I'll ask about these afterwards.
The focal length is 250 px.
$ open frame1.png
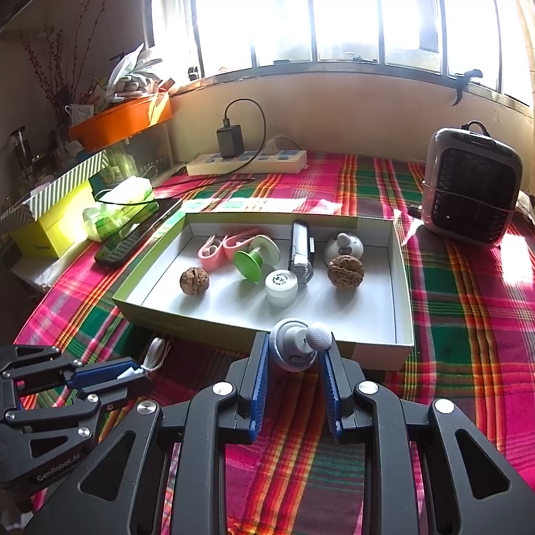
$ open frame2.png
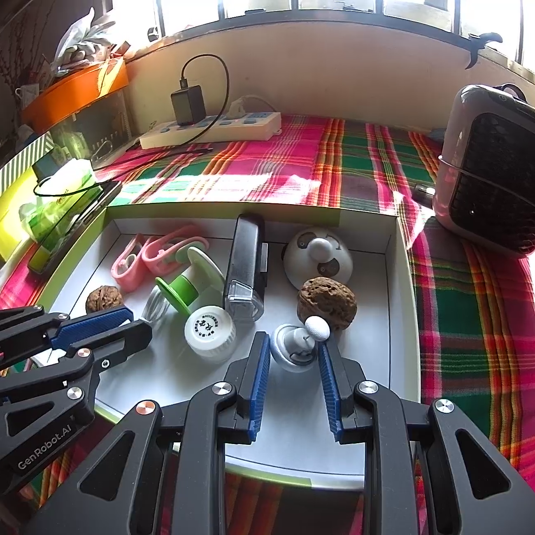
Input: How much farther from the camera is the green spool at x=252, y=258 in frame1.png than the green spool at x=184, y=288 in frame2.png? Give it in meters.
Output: 0.080 m
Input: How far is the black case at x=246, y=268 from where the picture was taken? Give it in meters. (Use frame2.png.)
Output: 0.136 m
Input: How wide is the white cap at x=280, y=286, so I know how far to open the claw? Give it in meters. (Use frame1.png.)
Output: 0.026 m
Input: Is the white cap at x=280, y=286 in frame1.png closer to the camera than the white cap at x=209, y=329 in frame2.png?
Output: no
